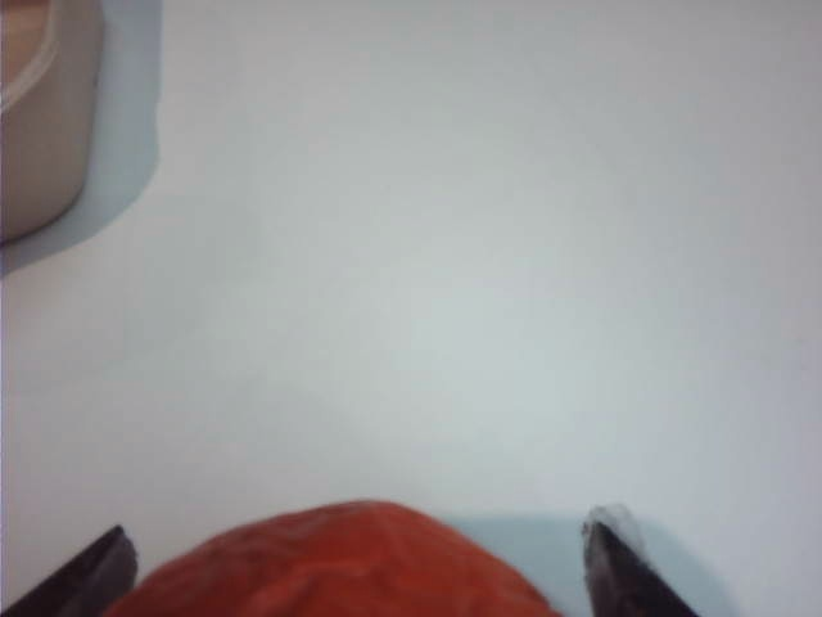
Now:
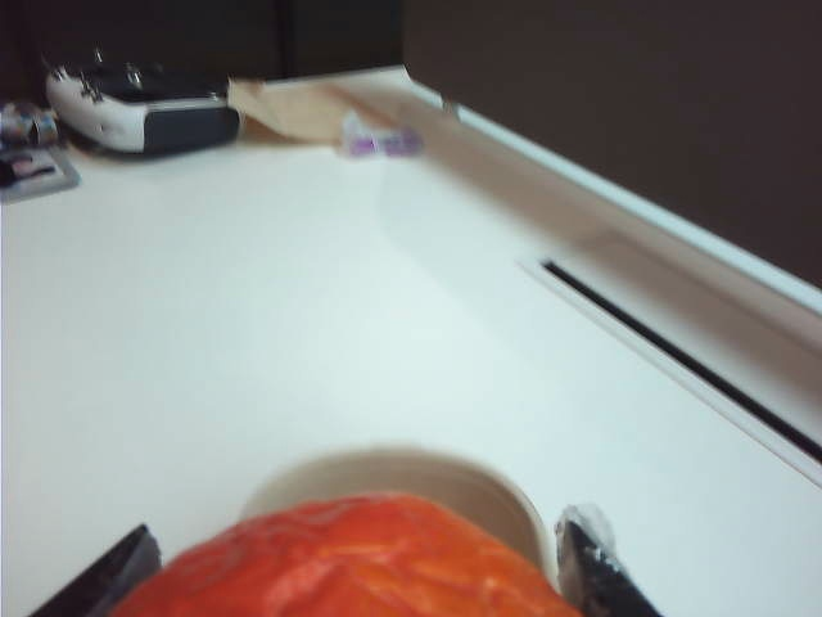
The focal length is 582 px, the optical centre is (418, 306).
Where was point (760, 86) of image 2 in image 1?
out of view
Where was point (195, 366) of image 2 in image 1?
out of view
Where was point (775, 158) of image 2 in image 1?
out of view
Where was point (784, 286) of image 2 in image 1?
out of view
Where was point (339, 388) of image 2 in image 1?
out of view
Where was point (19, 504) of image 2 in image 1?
out of view
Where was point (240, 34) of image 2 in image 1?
out of view
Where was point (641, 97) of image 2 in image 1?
out of view
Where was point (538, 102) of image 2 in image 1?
out of view
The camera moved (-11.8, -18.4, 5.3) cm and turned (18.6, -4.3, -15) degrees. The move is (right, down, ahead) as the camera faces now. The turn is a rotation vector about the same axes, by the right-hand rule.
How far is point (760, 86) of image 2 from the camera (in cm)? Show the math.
Match in image 1: out of view, so can't triangulate
Depth ≈ 40.1 cm
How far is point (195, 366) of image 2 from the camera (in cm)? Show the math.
Match in image 1: out of view, so can't triangulate
Depth ≈ 35.4 cm
